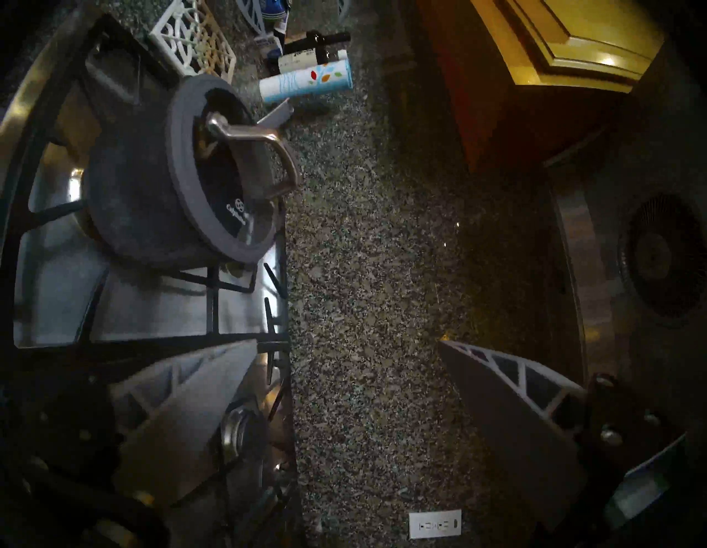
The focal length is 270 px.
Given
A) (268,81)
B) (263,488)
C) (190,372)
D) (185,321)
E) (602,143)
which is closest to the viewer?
(190,372)

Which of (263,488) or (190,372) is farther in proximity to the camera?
(263,488)

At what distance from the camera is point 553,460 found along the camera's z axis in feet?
0.157

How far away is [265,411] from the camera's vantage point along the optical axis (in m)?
0.426

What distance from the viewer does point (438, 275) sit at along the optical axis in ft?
1.887

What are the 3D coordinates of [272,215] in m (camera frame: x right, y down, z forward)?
(-0.075, -0.056, 0.261)

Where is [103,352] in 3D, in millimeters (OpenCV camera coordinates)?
(-187, 62, 174)

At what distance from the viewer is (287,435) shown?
0.484 metres

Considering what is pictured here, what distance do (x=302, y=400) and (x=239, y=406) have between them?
0.805 feet

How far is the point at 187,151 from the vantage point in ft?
0.489

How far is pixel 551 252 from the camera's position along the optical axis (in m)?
0.526

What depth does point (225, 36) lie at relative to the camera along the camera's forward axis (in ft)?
1.395

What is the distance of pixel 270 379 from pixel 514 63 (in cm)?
63.9

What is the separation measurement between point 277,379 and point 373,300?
254mm

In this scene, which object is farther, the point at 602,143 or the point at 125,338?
the point at 602,143

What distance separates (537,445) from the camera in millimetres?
52

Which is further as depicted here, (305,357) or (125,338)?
(305,357)

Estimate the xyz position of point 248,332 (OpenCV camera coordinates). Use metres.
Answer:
(-0.152, 0.093, 0.400)

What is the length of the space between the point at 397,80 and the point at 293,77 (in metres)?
0.295

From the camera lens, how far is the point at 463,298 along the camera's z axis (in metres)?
0.557

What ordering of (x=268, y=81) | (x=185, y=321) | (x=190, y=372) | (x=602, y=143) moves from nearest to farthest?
(x=190, y=372) → (x=185, y=321) → (x=602, y=143) → (x=268, y=81)

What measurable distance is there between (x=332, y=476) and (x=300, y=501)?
0.086 meters

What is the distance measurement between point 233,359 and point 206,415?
0.074 feet
